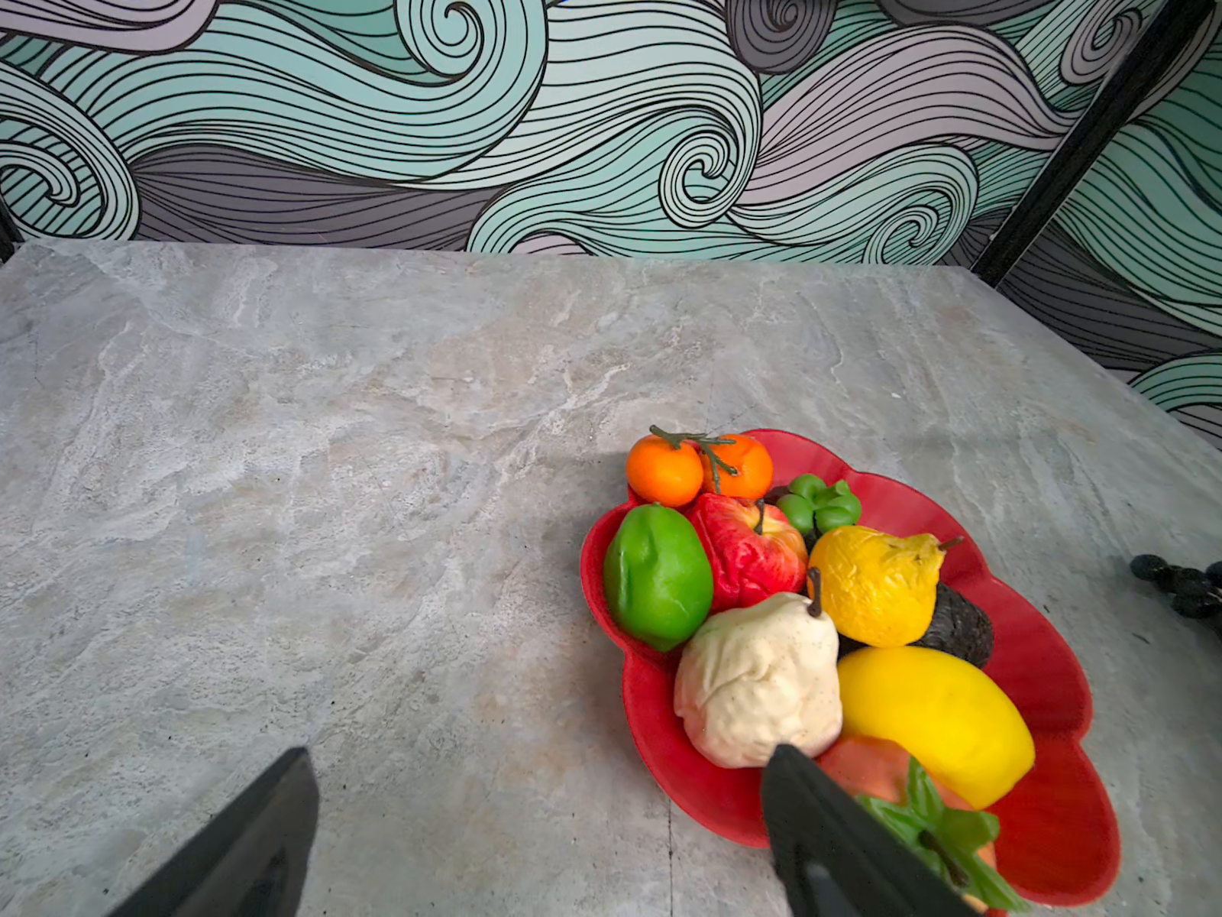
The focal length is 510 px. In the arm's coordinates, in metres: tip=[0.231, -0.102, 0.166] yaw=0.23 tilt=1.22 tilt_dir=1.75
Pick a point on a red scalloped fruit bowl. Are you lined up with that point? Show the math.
Red scalloped fruit bowl: at (1061, 832)
Where the gripper would land if lowered vertically: (486, 894)
Gap right in the picture ≈ 0.241 m
Gap up in the picture ≈ 0.015 m
Picture right, in the arm's axes = (cos(yaw), sin(yaw)) = (cos(0.23), sin(0.23)) = (0.974, 0.228)
Picture up, in the arm's axes = (-sin(yaw), cos(yaw)) = (-0.228, 0.974)
Move = gap right × picture right + gap up × picture up = 0.241 × (0.974, 0.228) + 0.015 × (-0.228, 0.974) = (0.231, 0.070) m
New position = tip + move = (0.231, -0.102) + (0.231, 0.070) = (0.462, -0.032) m
Distance to move = √(0.231² + 0.070²) = 0.241 m
Lined up (within 0.02 m)? 0.241 ≥ 0.02, so no
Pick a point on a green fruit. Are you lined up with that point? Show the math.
Green fruit: at (659, 571)
Where the gripper would land if lowered vertically: (486, 894)
Gap right in the picture ≈ 0.071 m
Gap up in the picture ≈ 0.106 m
Picture right, in the arm's axes = (cos(yaw), sin(yaw)) = (cos(0.23), sin(0.23)) = (0.974, 0.228)
Picture up, in the arm's axes = (-sin(yaw), cos(yaw)) = (-0.228, 0.974)
Move = gap right × picture right + gap up × picture up = 0.071 × (0.974, 0.228) + 0.106 × (-0.228, 0.974) = (0.045, 0.119) m
New position = tip + move = (0.231, -0.102) + (0.045, 0.119) = (0.276, 0.017) m
Distance to move = √(0.045² + 0.119²) = 0.127 m
Lined up (within 0.02 m)? 0.127 ≥ 0.02, so no
